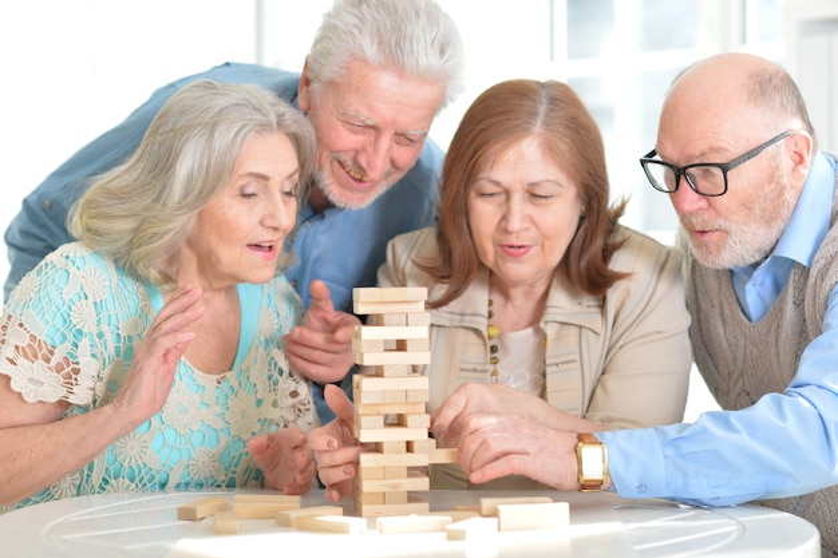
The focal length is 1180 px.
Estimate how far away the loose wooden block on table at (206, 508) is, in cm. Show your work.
Edge pixels: (177, 517), (229, 500)
Real size ≈ 10.2 cm
Size in the image = √((229 - 177)² + (517 - 500)²) = 55 px
Depth = focal length × real size / size in the image = 1180 × 10.2 / 55 = 218.8 cm
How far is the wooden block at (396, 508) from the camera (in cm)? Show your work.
Edge pixels: (356, 510), (429, 508)
Real size ≈ 13.6 cm
Size in the image = √((429 - 356)² + (510 - 508)²) = 73 px
Depth = focal length × real size / size in the image = 1180 × 13.6 / 73 = 219.8 cm
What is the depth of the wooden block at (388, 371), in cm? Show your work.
Edge pixels: (362, 372), (414, 370)
Real size ≈ 9.6 cm
Size in the image = √((414 - 362)² + (372 - 370)²) = 52 px
Depth = focal length × real size / size in the image = 1180 × 9.6 / 52 = 217.8 cm
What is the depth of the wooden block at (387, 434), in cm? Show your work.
Edge pixels: (355, 436), (428, 432)
Real size ≈ 13.5 cm
Size in the image = √((428 - 355)² + (436 - 432)²) = 73 px
Depth = focal length × real size / size in the image = 1180 × 13.5 / 73 = 218.2 cm
